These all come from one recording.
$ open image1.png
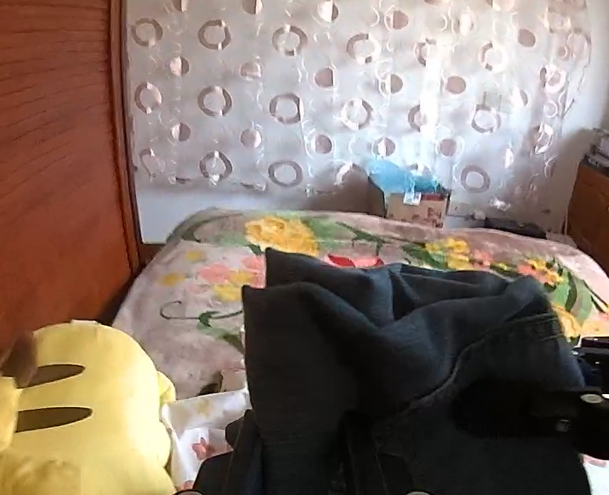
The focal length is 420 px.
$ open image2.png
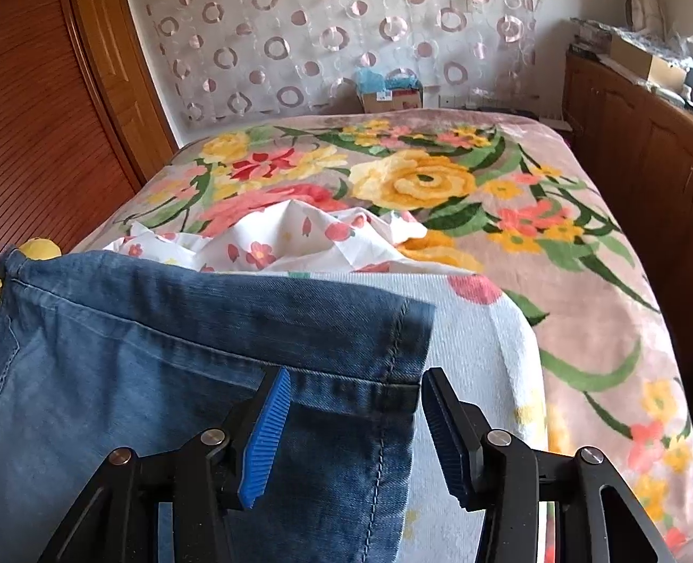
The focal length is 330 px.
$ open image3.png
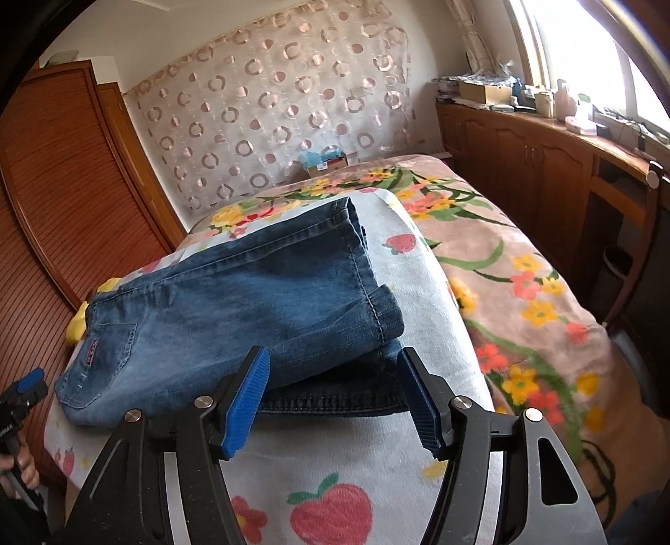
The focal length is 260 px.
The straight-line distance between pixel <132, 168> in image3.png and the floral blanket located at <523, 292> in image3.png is 1.8 m.
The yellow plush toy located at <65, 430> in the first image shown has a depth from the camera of 0.4 m.
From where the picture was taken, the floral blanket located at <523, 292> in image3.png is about 0.5 m away.
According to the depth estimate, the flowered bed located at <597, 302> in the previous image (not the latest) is 0.5 m from the camera.
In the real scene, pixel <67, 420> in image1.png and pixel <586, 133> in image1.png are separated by 2.5 m, point to point.
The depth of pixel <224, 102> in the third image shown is 1.6 m.
